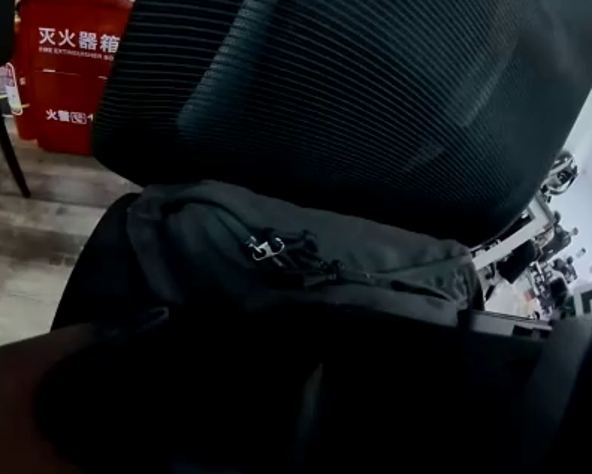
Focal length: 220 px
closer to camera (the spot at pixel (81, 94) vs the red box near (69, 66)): The red box near (69, 66)
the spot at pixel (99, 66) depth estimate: 31.3 cm
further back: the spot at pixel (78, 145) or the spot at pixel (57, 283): The spot at pixel (78, 145)
